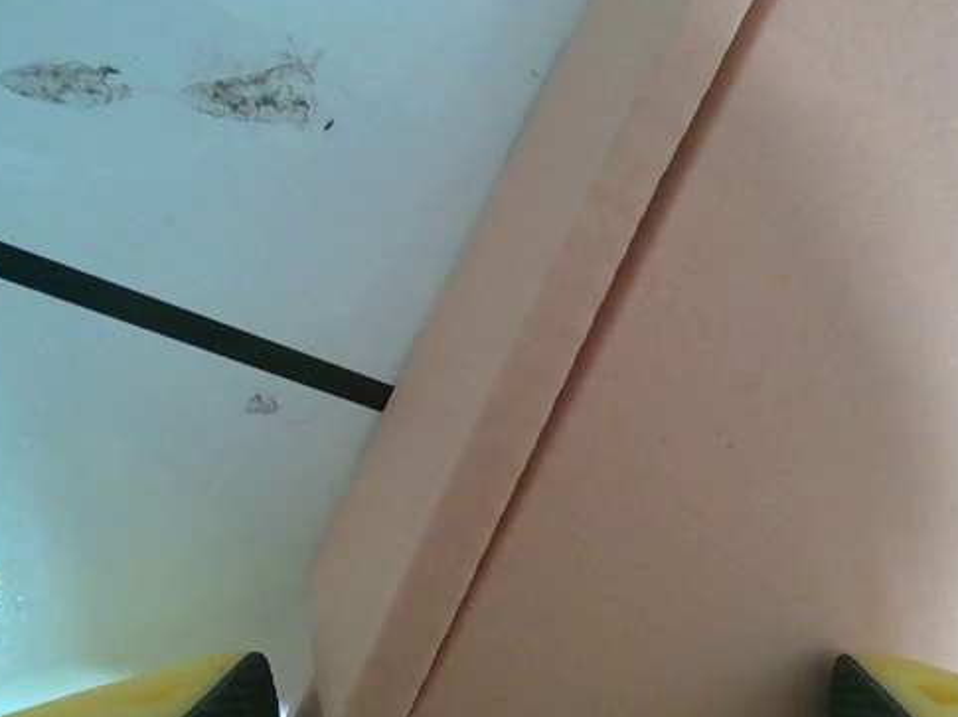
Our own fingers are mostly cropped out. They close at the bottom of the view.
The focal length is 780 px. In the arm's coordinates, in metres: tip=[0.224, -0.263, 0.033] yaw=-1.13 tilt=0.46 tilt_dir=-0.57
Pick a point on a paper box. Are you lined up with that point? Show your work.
Paper box: pixel (797, 421)
Where the gripper would land: (547, 689)
Offset right in the image ~ 0.025 m
Offset up in the image ~ 0.034 m
Image right, in the arm's axes = (cos(yaw), sin(yaw)) = (cos(-1.13), sin(-1.13)) = (0.427, -0.904)
Image up, in the arm's axes = (-sin(yaw), cos(yaw)) = (0.904, 0.427)
Move = offset right * image right + offset up * image up = 0.025 * (0.427, -0.904) + 0.034 * (0.904, 0.427) = (0.041, -0.008) m
New position = tip + move = (0.224, -0.263) + (0.041, -0.008) = (0.265, -0.271) m
Length of the move = sqrt(0.041**2 + (-0.008)**2) = 0.042 m
Lined up (within 0.02 m)? 0.042 >= 0.02, so no
